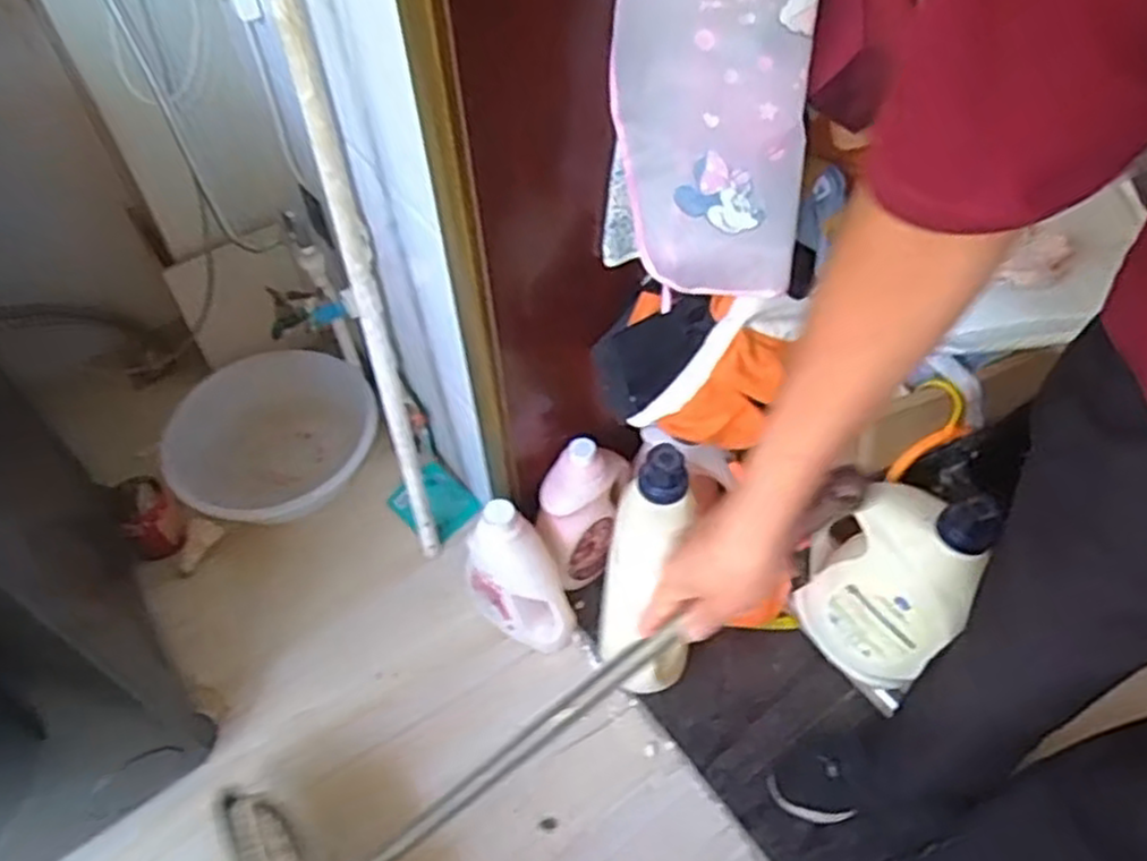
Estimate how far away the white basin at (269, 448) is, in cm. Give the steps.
Opposite edges: (161, 434), (377, 434)
Actual size ≈ 34.9 cm
Size in pixels = 377 − 161 = 216 px
Focal length ≈ 840 px
Depth = focal length × actual size ÷ size in pixels = 840 × 34.9 ÷ 216 = 135.7 cm
